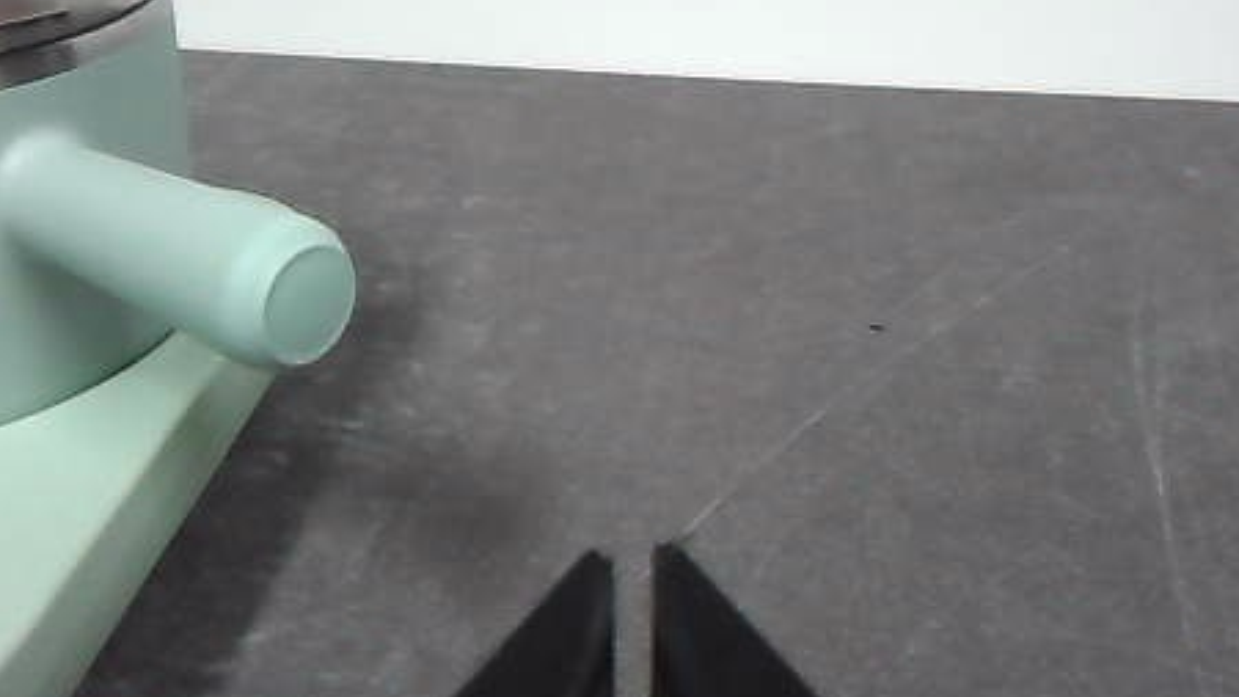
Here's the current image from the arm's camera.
Which side of the image centre has room free of the nudged handle near <169, 246>, left or right?
a: left b: right
b

Panning which way, left or right, would carry the nudged handle near <169, 246> out of view before it ever reaches the centre?
a: right b: left
a

